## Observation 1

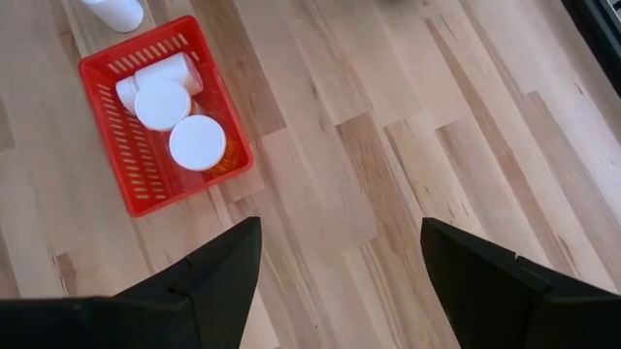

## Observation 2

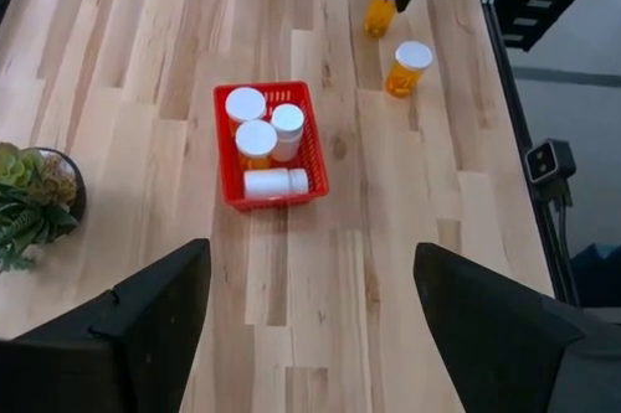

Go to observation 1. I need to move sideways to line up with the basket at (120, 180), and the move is 17.3 cm left.
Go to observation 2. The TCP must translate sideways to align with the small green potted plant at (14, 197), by 24.5 cm left.
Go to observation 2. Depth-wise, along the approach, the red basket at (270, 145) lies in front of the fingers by 32.8 cm.
